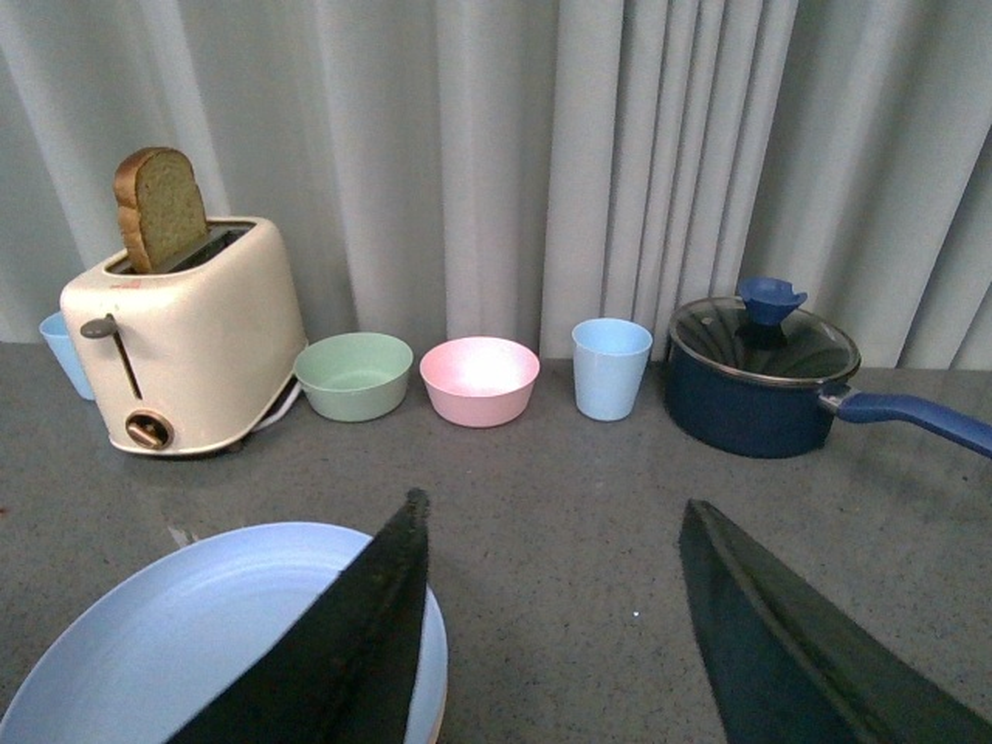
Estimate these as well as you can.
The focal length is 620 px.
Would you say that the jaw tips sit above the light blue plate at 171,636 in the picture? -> yes
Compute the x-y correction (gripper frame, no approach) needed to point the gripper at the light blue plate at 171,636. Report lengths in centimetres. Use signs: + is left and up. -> +20.5, -24.9
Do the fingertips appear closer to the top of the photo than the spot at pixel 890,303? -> no
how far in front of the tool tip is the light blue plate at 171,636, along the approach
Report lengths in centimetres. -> 16.5
